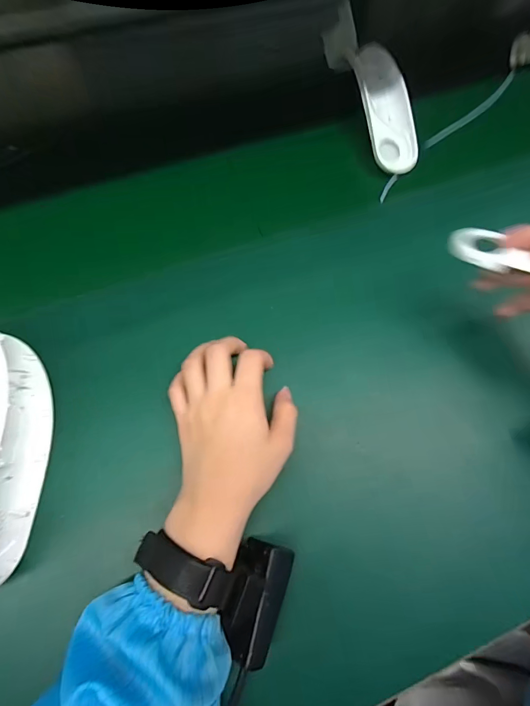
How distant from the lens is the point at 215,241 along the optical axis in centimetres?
49.7

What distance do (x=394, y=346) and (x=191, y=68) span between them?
429mm

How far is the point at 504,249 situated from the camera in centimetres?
27.5

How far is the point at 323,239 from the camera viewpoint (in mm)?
486

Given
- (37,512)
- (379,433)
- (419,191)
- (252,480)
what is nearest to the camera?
(252,480)

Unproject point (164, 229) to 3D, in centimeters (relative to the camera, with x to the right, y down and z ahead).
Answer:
(-13.4, -16.5, 46.9)

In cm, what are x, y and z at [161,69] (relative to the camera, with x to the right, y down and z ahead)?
(-12.5, -34.4, 42.5)

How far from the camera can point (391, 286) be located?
0.450m

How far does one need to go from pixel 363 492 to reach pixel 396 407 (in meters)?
0.120

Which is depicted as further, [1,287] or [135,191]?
[135,191]

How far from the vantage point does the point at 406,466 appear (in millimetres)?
439

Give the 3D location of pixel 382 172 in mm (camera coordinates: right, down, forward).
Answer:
(144, -221, 431)

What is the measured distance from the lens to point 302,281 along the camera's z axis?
0.506 metres

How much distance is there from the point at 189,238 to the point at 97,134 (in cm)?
15.6

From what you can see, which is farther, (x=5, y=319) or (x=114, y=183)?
(x=114, y=183)

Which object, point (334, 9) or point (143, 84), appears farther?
point (334, 9)

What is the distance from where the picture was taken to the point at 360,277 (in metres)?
0.472

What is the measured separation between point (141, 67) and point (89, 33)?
0.059 metres

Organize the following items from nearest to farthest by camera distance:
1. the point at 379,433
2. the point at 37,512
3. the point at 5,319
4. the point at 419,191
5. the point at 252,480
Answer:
the point at 252,480
the point at 37,512
the point at 5,319
the point at 419,191
the point at 379,433

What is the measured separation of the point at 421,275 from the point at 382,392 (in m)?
0.154

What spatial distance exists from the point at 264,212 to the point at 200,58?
0.632ft

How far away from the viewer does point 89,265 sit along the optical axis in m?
0.417

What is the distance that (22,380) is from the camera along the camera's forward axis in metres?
0.292
